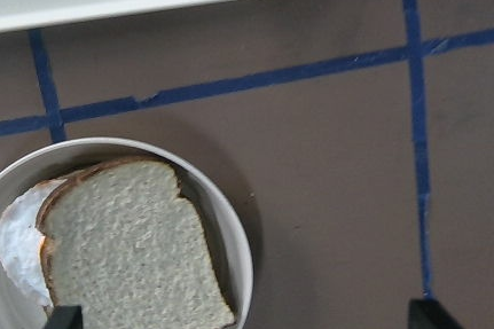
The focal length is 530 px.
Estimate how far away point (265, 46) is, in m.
0.349
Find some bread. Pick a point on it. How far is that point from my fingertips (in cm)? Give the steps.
Where the fingertips would meet: pixel (243, 317), depth ≈ 16.0 cm
Bread: pixel (125, 256), depth ≈ 33.4 cm
Forward = object depth - fingertip depth = 33.4 - 16.0 = 17.4 cm
Right of the fingertips ≈ -6.2 cm
Down from the fingertips ≈ 2.7 cm
Distance = √(forward² + right² + down²) = √(17.4² + (-6.2)² + 2.7²) = 18.7 cm
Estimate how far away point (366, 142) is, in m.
0.366
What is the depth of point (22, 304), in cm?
37.2
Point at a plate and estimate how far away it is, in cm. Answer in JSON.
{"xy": [0, 322], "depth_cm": 36.8}
